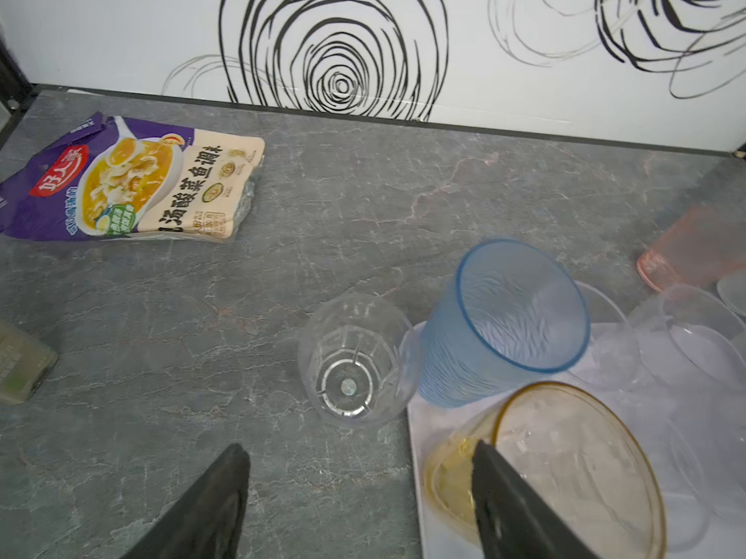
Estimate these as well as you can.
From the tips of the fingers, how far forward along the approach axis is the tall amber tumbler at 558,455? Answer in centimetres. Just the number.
4.7
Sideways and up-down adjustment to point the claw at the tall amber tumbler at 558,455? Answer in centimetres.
right: 9.9, down: 6.7
